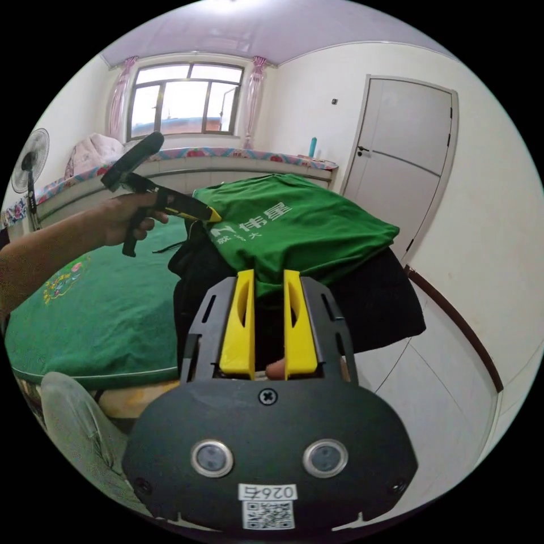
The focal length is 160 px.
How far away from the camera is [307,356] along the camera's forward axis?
0.211 ft

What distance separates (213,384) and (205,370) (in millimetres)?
13

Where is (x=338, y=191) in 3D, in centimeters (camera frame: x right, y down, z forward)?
(100.9, -131.2, 221.7)

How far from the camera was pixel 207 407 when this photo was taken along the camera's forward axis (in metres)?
0.040

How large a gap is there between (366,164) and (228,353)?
2.576m

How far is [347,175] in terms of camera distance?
77.58 inches

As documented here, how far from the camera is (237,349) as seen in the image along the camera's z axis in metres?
0.066

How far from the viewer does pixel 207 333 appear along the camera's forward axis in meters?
0.072

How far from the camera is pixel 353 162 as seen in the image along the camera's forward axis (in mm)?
1814

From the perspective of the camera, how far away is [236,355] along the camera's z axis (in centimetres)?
6.4

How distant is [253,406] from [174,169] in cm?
179.6

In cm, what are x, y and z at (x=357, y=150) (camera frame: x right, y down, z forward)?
(118.0, -174.3, 166.4)

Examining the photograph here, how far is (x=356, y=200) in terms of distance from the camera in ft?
6.639

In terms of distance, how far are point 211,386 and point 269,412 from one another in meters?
0.022

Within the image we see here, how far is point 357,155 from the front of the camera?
1.715 m

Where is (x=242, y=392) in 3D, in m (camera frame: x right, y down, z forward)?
(-0.011, 0.041, 0.045)
